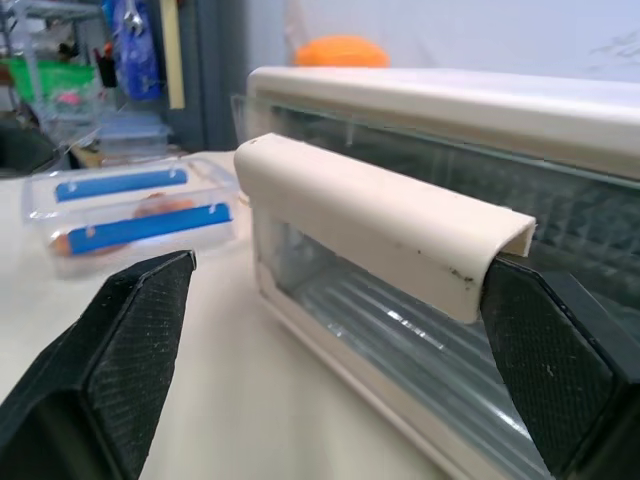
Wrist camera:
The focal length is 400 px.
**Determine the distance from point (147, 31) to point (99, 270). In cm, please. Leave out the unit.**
93.2

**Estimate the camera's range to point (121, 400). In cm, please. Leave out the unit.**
6.3

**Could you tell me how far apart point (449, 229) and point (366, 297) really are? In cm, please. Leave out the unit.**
20.6

